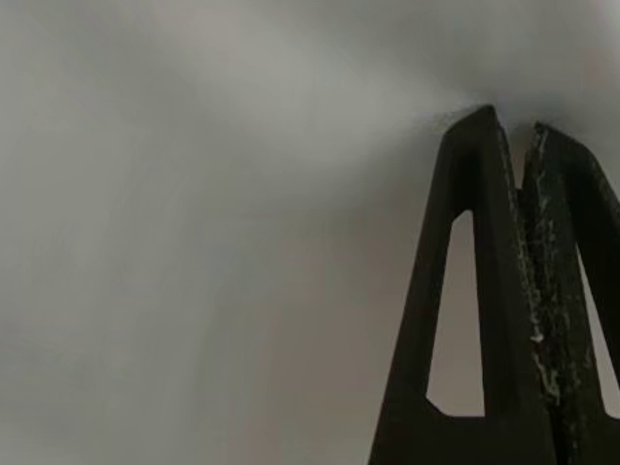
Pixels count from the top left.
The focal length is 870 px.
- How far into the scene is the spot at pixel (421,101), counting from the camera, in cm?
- 9.7 centimetres
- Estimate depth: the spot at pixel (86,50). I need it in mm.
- 99 millimetres
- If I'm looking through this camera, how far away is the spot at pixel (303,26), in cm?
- 9.2 centimetres
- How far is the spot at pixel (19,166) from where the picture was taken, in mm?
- 110 millimetres
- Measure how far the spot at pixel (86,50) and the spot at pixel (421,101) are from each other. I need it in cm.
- 3.7 centimetres
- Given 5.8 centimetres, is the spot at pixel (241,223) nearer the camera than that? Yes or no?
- no
